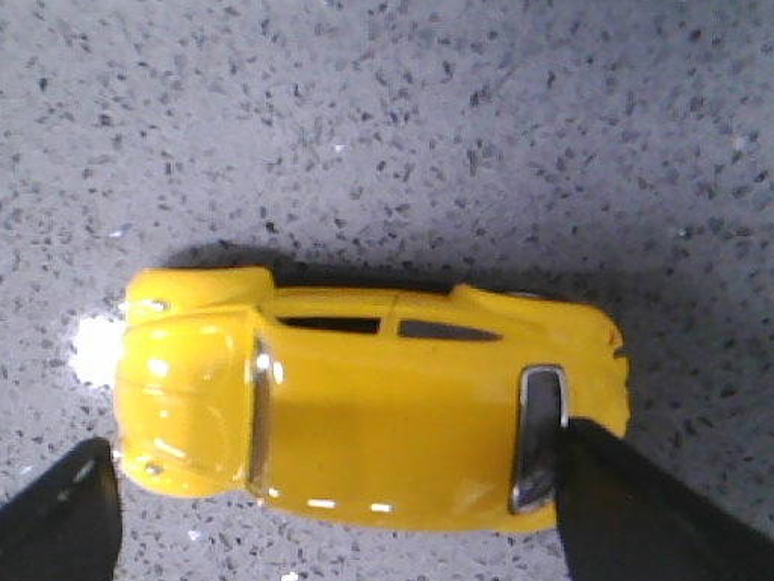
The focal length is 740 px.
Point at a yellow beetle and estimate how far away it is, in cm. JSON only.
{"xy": [393, 409], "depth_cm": 12.8}
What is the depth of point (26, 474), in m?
0.177
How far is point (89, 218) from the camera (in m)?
0.170
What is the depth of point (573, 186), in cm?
15.6
